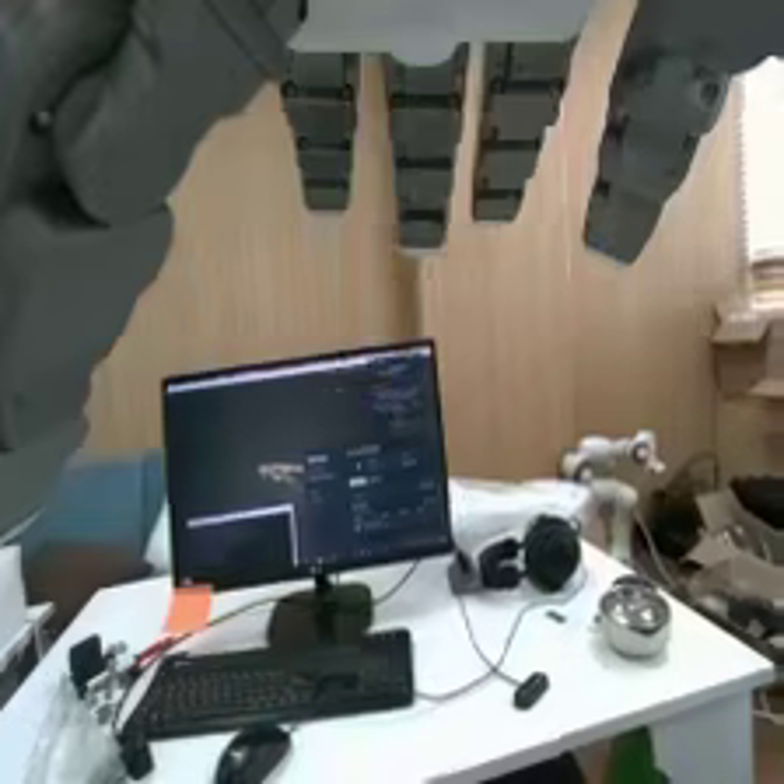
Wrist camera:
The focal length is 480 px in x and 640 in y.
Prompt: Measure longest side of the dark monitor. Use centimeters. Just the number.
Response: 53

